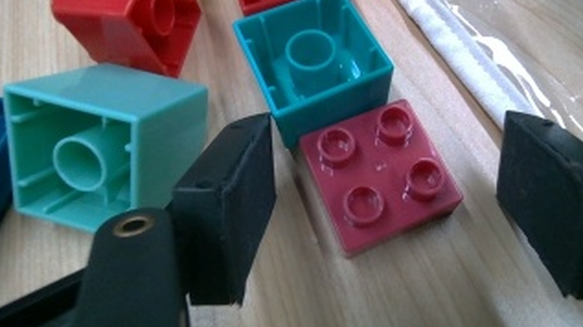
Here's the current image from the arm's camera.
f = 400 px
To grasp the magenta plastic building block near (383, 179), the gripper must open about 1.2 inches.
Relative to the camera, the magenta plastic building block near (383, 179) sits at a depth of 3.8 inches.
